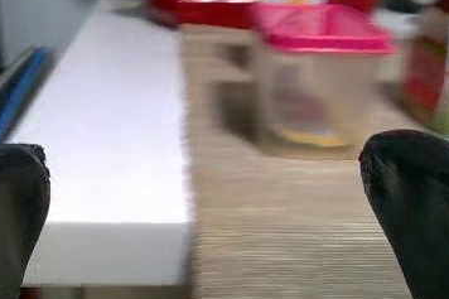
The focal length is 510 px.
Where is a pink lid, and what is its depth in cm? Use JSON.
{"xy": [339, 28], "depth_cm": 26.3}
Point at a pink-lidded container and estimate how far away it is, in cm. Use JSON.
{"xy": [319, 53], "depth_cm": 24.7}
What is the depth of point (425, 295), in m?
0.081
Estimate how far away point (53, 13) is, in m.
0.792
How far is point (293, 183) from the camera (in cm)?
25.1
